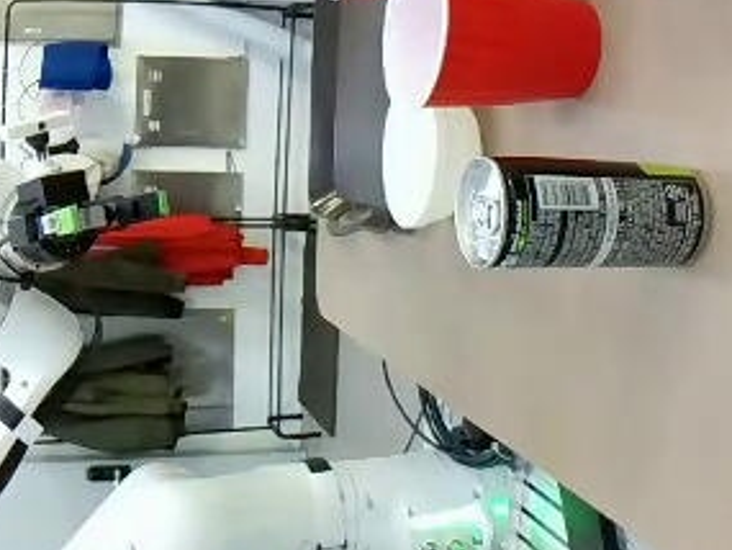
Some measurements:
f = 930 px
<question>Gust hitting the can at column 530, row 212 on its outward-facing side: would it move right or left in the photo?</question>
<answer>left</answer>
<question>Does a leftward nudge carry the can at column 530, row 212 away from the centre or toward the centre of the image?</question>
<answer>toward the centre</answer>
